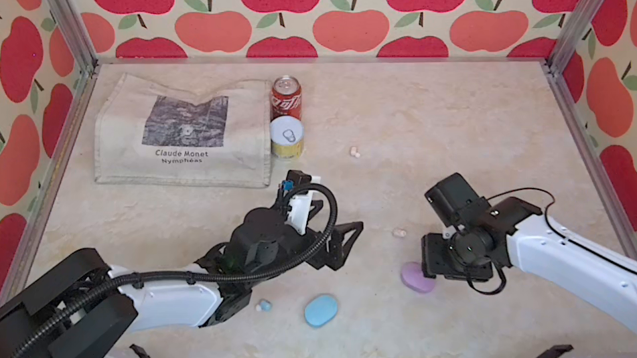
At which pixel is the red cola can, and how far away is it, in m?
(287, 91), 1.043 m
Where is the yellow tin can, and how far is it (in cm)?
(286, 132), 102.4 cm
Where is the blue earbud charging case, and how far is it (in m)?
(321, 309), 0.836 m
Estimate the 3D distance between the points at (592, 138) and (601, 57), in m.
0.185
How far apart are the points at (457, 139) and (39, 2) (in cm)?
97.8
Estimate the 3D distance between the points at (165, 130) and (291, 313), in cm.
43.2
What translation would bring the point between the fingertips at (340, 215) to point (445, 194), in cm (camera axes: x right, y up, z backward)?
14.2, 5.6, 11.7
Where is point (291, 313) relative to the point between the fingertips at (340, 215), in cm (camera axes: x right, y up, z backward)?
-8.4, -17.4, -1.8
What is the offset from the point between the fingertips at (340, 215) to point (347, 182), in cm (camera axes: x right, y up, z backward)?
3.3, 2.6, -19.3
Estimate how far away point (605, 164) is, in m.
1.089
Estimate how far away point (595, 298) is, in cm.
51.6
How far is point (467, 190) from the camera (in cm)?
70.7
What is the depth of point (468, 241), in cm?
64.8
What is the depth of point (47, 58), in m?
1.107
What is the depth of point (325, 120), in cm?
112.3
